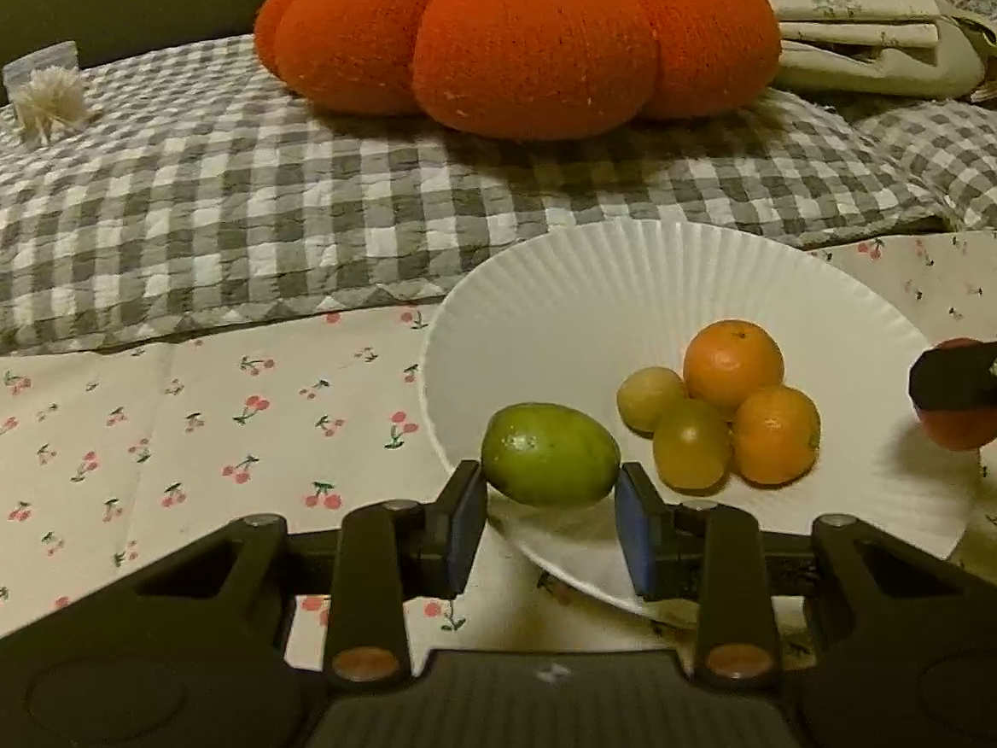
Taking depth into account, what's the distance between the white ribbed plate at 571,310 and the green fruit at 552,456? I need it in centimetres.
13.0
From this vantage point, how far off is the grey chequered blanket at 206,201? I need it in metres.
0.292
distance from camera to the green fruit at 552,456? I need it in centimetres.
14.0
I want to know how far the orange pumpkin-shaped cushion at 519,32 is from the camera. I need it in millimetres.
280
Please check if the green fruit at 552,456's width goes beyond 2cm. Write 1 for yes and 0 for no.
1
